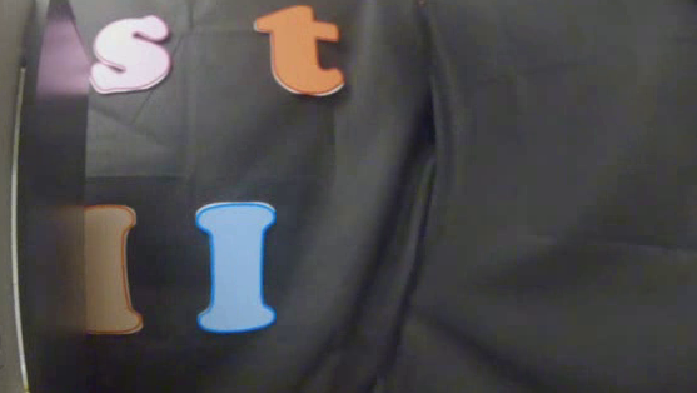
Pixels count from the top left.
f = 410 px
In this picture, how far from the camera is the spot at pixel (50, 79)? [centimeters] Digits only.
36.9
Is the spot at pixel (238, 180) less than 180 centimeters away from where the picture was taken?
Yes.
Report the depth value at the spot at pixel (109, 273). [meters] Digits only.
0.699
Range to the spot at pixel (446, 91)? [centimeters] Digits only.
98.9
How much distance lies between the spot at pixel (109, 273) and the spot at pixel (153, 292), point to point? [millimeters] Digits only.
103
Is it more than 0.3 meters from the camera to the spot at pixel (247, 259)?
Yes.
